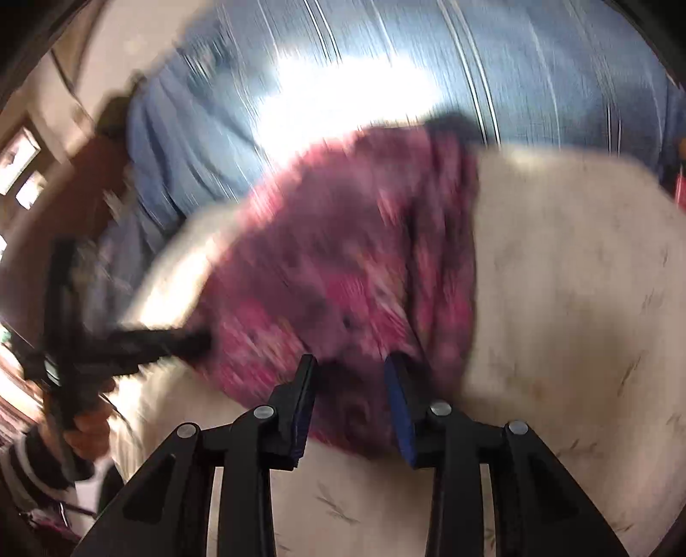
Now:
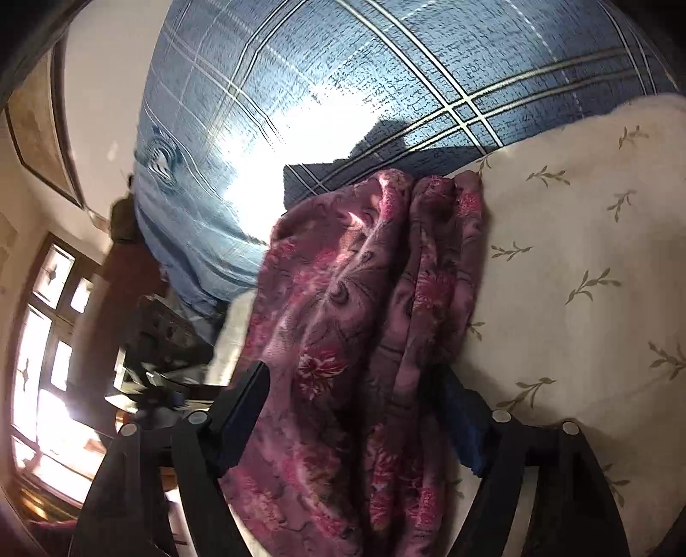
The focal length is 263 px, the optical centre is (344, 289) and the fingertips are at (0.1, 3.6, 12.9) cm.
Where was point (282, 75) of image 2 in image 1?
[373, 32]
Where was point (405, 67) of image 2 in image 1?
[464, 73]
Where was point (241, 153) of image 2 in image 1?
[296, 75]
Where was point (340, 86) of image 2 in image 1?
[414, 60]
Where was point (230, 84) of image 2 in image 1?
[322, 18]
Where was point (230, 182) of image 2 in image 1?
[270, 94]
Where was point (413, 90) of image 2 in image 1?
[462, 91]
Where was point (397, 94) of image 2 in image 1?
[450, 87]
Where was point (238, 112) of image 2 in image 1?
[315, 41]
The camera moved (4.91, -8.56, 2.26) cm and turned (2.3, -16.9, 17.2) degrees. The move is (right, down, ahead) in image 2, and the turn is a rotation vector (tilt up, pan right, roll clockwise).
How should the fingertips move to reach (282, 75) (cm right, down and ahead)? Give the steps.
In image 1: (373, 32)
Lens distortion: too large to triangulate
Estimated depth ≈ 14.3 cm
Right of the camera ≈ -4.6 cm
Down from the camera ≈ -15.9 cm
From the fingertips = (right, down, depth) − fingertips = (-4.6, -15.9, 14.3) − (0.1, 3.6, 12.9) = (-4.7, -19.5, 1.4) cm
Between the fingers? no
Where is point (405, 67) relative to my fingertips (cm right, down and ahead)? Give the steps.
In image 1: (464, 73)
Lens distortion: too large to triangulate
Estimated depth ≈ 11.2 cm
Right of the camera ≈ 3.7 cm
Down from the camera ≈ -13.3 cm
From the fingertips = (right, down, depth) − fingertips = (3.7, -13.3, 11.2) − (0.1, 3.6, 12.9) = (3.6, -16.9, -1.7) cm
Between the fingers? no
